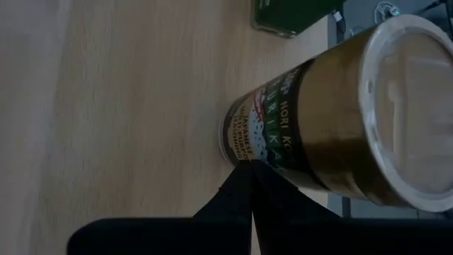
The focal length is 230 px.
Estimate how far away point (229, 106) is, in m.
0.16
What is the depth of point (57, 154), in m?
0.12
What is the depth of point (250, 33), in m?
0.18
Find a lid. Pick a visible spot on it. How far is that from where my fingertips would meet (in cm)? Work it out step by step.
Where the fingertips would meet: pixel (251, 167), depth ≈ 10.9 cm
Lid: pixel (406, 75), depth ≈ 7.4 cm
Ahead = object depth − fingertip depth = 7.4 − 10.9 = -3.5 cm
Right of the fingertips ≈ 4.7 cm
Down from the fingertips ≈ -3.6 cm
Straight-line distance = √(ahead² + right² + down²) = √((-3.5)² + 4.7² + (-3.6)²) = 6.9 cm
